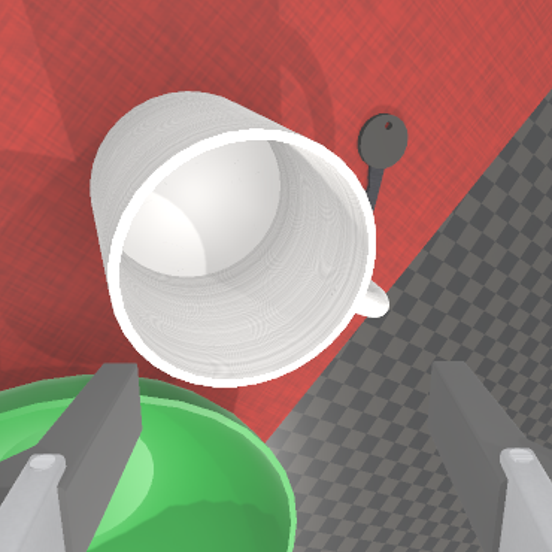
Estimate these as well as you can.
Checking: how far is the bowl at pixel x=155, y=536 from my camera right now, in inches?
12.5 inches.
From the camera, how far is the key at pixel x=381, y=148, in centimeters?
27.3 centimeters.
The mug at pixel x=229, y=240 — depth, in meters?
0.265 meters.
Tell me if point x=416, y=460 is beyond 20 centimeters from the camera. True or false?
True.
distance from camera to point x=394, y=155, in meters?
0.278 meters.
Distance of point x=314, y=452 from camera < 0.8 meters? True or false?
True.
